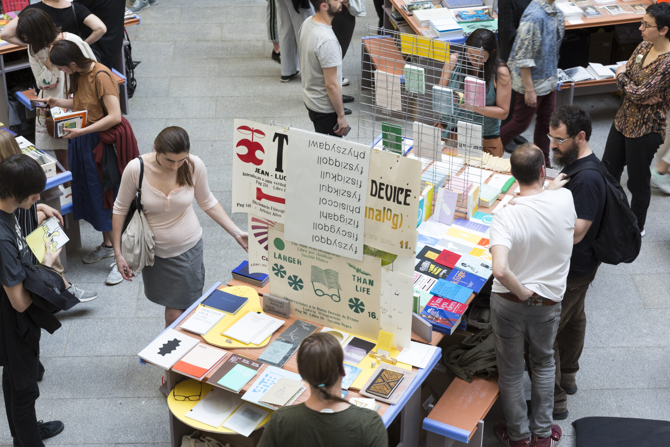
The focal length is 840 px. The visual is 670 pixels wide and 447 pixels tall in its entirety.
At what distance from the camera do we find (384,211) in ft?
11.9

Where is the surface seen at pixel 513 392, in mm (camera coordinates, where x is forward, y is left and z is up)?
(4244, -894, -850)

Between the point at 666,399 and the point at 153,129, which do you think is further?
the point at 153,129

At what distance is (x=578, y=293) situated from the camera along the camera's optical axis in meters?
4.39

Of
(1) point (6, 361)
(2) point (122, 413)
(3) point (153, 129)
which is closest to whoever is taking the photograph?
(1) point (6, 361)

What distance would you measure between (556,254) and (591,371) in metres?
1.34

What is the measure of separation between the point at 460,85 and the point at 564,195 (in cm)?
171

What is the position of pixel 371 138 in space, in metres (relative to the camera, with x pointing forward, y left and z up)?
(7.25, -0.31, 0.73)

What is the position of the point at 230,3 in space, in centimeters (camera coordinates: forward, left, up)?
(990, 123, 261)

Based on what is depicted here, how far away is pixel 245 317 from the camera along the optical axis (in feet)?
13.6

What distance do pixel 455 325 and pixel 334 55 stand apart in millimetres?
2239

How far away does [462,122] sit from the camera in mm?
4760

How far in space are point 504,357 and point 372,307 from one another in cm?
76

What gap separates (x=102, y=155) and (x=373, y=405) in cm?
267

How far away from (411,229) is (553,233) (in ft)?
2.39

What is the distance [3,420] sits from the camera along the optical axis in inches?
179

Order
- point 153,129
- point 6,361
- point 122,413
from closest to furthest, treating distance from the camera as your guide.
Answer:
point 6,361
point 122,413
point 153,129

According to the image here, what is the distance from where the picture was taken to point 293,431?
8.96 feet

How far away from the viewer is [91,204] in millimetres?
5558

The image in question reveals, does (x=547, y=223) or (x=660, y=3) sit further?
(x=660, y=3)

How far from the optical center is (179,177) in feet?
13.7

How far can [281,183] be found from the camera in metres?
3.85

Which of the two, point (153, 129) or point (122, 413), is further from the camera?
point (153, 129)
